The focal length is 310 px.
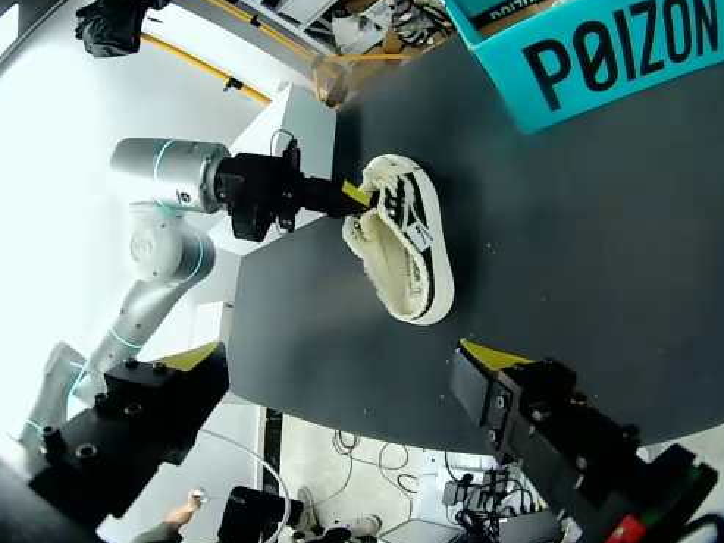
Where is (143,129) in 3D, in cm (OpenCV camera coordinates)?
(-127.2, -79.7, 132.7)

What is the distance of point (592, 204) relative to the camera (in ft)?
0.843

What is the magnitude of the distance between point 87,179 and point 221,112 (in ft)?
3.326

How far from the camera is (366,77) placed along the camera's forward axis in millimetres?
1920

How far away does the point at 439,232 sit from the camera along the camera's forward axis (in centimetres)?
38.2

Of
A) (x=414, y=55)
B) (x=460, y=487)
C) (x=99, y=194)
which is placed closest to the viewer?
(x=460, y=487)

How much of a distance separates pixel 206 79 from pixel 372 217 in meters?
2.074

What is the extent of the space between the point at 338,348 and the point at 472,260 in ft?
0.812

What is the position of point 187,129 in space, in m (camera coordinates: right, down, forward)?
(-1.078, -0.857, 1.543)

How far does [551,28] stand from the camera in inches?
7.06

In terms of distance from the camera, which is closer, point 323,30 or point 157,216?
point 157,216

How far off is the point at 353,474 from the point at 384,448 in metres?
0.255

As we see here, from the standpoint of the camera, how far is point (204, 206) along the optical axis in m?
0.348

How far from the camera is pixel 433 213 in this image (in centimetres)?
39.1

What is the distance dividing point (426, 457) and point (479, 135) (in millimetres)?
1044

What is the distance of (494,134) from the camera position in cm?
36.6

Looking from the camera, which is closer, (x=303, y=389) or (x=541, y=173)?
(x=541, y=173)

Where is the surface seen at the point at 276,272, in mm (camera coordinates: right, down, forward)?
(-190, 3, 674)

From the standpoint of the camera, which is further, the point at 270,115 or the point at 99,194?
the point at 99,194

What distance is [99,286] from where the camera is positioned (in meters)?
1.119

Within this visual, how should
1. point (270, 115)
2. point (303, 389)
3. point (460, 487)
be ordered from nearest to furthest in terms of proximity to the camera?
1. point (303, 389)
2. point (270, 115)
3. point (460, 487)

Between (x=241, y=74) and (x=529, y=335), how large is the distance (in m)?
2.474

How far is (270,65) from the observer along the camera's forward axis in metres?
1.871
